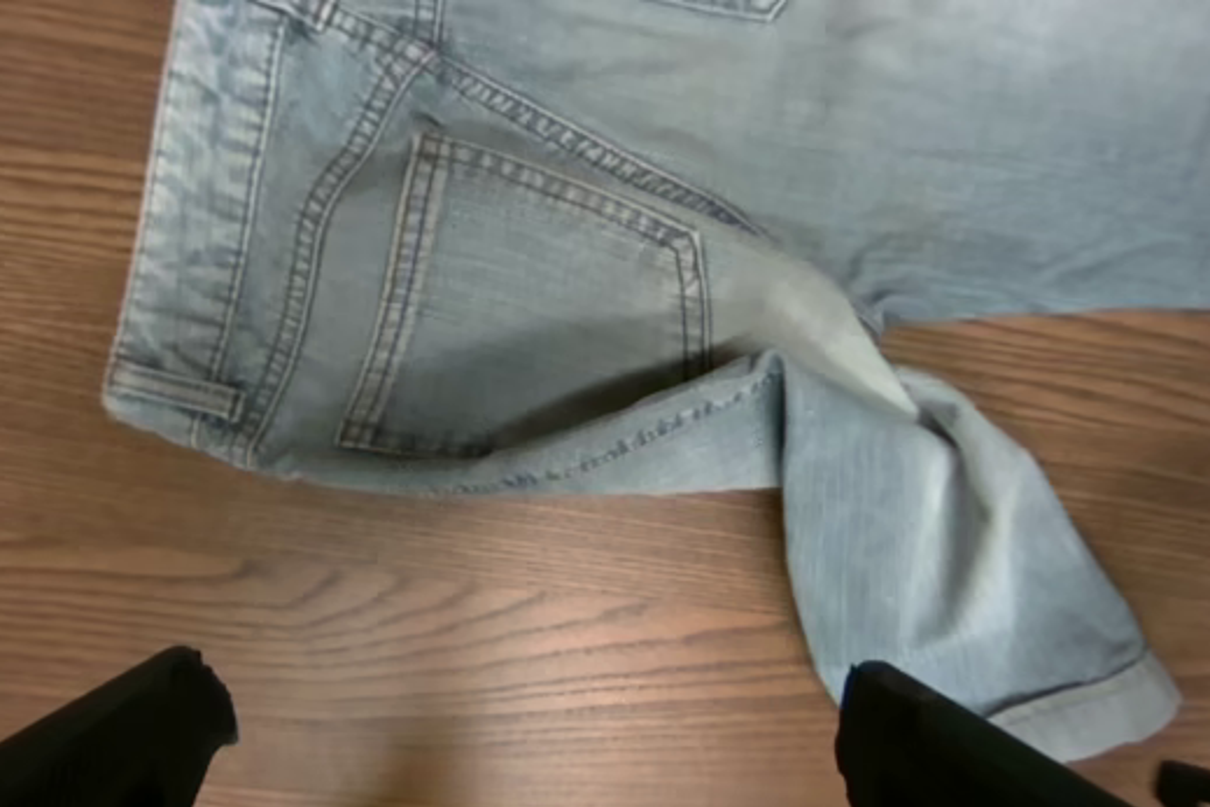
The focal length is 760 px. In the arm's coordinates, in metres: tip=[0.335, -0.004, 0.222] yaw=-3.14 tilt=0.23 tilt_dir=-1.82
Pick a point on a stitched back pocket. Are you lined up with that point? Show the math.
Stitched back pocket: at (544, 295)
Where the gripper would land: (496, 375)
Offset right in the picture ≈ 0.019 m
Offset up in the picture ≈ 0.034 m
Picture right, in the arm's axes = (cos(yaw), sin(yaw)) = (cos(-3.14), sin(-3.14)) = (-1.000, -0.002)
Picture up, in the arm's axes = (-sin(yaw), cos(yaw)) = (0.002, -1.000)
Move = offset right × picture right + offset up × picture up = 0.019 × (-1.000, -0.002) + 0.034 × (0.002, -1.000) = (-0.019, -0.034) m
Goal = tip + move = (0.335, -0.004) + (-0.019, -0.034) = (0.316, -0.038) m
Length of the move = √((-0.019)² + (-0.034)²) = 0.039 m
Lined up (within 0.02 m)? 0.039 ≥ 0.02, so no
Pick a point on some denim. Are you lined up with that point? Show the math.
Denim: at (551, 229)
Where the gripper would land: (496, 375)
Offset right in the picture ≈ 0.022 m
Offset up in the picture ≈ 0.060 m
Picture right, in the arm's axes = (cos(yaw), sin(yaw)) = (cos(-3.14), sin(-3.14)) = (-1.000, -0.002)
Picture up, in the arm's axes = (-sin(yaw), cos(yaw)) = (0.002, -1.000)
Move = offset right × picture right + offset up × picture up = 0.022 × (-1.000, -0.002) + 0.060 × (0.002, -1.000) = (-0.022, -0.060) m
Goal = tip + move = (0.335, -0.004) + (-0.022, -0.060) = (0.313, -0.064) m
Length of the move = √((-0.022)² + (-0.060)²) = 0.064 m
Lined up (within 0.02 m)? 0.064 ≥ 0.02, so no
